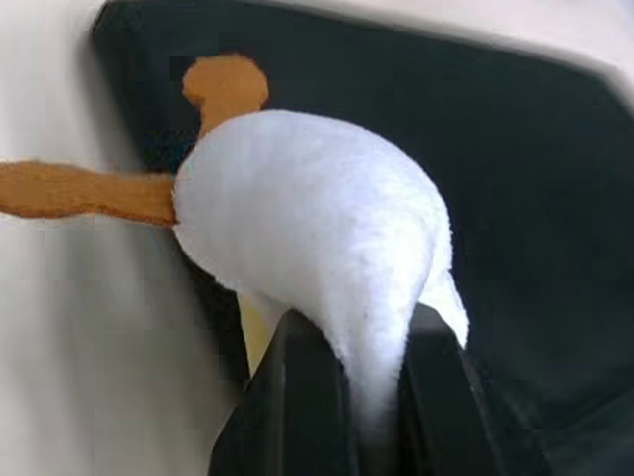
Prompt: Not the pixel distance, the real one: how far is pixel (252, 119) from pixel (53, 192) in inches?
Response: 1.4 in.

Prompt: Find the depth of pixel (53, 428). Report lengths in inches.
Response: 5.4 in.

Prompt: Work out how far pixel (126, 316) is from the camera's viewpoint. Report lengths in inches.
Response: 6.4 in.

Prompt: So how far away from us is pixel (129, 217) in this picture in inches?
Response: 4.3 in.

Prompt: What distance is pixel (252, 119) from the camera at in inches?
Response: 4.1 in.

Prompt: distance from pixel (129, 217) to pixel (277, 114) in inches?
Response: 1.3 in.

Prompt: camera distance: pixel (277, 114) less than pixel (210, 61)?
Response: Yes.

